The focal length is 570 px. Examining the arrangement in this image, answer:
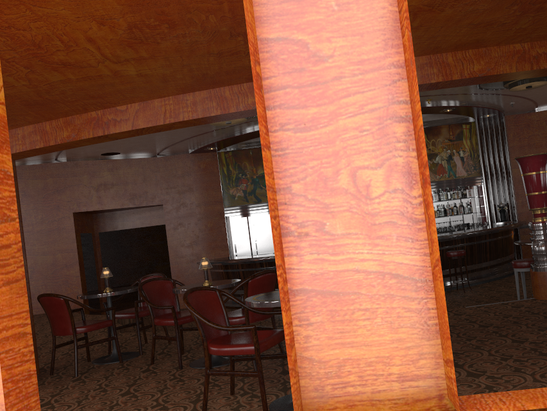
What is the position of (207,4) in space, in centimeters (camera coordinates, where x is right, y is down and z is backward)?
(-31, -95, -273)

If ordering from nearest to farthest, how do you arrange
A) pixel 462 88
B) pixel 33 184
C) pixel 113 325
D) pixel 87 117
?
pixel 87 117 < pixel 113 325 < pixel 462 88 < pixel 33 184

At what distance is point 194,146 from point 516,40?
9381 mm

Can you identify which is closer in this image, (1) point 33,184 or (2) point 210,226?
(1) point 33,184

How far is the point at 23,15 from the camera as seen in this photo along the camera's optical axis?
263 cm

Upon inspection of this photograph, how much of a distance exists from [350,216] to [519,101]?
11.7m

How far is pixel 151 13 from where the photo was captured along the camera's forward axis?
2762 mm

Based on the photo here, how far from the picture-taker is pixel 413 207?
5.33 ft

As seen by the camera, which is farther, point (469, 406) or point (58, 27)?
point (58, 27)

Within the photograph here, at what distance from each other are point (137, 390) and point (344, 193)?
3.56m

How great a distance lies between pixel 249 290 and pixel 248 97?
5.27 ft

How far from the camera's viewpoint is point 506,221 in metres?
13.0

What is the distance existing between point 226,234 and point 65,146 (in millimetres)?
8769

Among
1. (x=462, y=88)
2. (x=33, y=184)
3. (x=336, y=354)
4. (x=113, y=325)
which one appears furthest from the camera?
(x=33, y=184)

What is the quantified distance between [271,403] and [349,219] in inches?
96.9

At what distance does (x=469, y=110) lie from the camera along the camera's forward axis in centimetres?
1194

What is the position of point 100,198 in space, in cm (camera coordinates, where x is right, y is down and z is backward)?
(-380, -15, -1265)

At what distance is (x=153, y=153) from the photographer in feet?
42.6

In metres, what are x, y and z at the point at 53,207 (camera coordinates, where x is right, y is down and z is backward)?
(-4.70, 0.04, -12.27)

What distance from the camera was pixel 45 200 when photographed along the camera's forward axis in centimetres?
1225

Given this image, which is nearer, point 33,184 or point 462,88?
point 462,88

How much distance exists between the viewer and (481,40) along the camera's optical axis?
152 inches

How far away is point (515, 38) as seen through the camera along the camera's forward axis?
3.90 meters
